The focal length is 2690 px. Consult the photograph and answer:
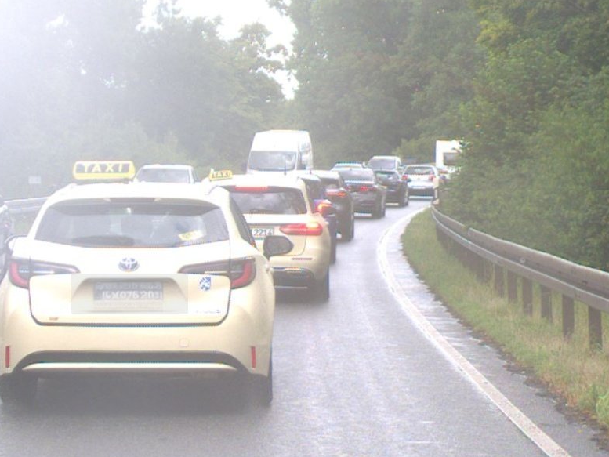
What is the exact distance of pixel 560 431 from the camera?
1609 centimetres

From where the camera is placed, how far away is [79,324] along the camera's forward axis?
16.1 metres

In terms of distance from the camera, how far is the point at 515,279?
105 feet

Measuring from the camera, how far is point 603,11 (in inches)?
2331

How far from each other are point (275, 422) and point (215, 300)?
0.87 m

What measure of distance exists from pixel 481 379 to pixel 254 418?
359 cm

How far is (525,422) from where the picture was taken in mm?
16546

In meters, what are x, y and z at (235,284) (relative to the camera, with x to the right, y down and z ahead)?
(-0.41, 0.33, 16.15)

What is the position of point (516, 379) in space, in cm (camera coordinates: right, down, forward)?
(157, 111, 1994)

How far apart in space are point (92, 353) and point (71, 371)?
18 centimetres

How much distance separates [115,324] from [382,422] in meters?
1.76

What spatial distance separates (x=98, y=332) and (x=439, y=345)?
319 inches

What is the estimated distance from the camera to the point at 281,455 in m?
14.3

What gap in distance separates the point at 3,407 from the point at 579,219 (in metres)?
20.3

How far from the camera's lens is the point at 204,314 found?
634 inches

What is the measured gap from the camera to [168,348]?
16047 millimetres

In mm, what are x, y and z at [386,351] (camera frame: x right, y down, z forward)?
(691, 1031, 22647)

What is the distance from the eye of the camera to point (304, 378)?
19.8 metres
